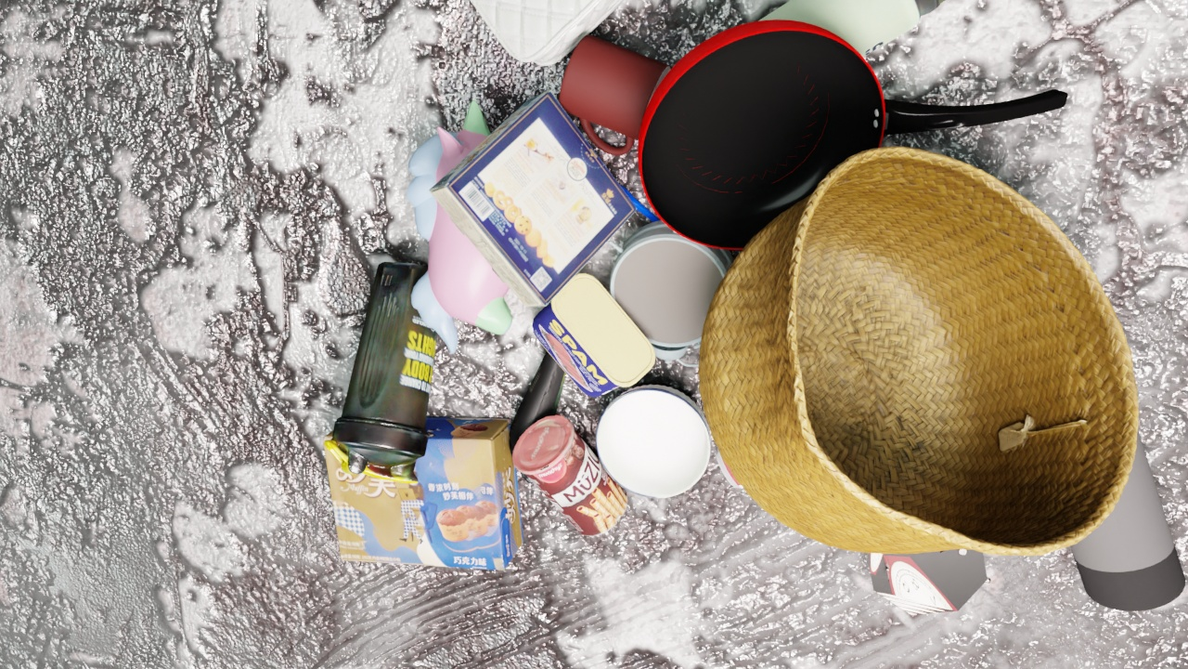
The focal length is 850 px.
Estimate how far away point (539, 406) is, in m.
0.895
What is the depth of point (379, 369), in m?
0.835
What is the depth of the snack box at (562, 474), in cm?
88.8
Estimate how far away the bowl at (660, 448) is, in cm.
88.2
